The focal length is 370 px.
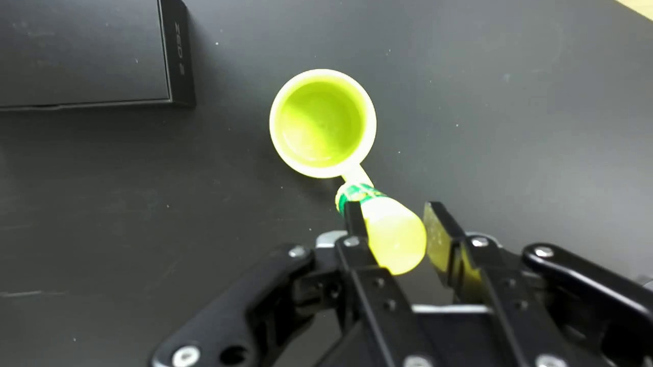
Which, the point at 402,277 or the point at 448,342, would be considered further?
the point at 402,277

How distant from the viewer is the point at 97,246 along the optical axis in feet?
1.299

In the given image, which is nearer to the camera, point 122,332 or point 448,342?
point 448,342

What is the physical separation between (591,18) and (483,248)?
1.362ft

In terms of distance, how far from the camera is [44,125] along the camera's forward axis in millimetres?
372

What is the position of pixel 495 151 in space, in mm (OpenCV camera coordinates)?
(186, -38, 416)

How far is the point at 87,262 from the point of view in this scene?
1.306ft

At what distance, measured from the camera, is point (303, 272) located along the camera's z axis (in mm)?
114

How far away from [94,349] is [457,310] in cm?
45.7

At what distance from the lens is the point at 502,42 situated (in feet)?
1.306

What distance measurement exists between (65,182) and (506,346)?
1.421ft

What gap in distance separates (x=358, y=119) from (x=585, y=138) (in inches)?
10.88

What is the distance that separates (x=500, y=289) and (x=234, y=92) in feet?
1.124

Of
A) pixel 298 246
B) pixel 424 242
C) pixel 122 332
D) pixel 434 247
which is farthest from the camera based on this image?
pixel 122 332

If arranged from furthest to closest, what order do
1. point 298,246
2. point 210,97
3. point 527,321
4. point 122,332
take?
point 122,332
point 210,97
point 298,246
point 527,321

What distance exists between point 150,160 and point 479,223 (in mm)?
364

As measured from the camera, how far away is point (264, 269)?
0.110 metres

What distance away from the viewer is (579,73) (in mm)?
410

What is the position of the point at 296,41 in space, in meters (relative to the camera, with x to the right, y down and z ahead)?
(-0.033, -0.146, 0.380)

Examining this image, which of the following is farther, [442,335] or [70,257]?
[70,257]

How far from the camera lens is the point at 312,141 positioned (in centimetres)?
38.4

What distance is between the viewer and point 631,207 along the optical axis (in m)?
0.439

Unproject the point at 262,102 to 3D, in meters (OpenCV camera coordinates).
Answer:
(-0.068, -0.086, 0.387)
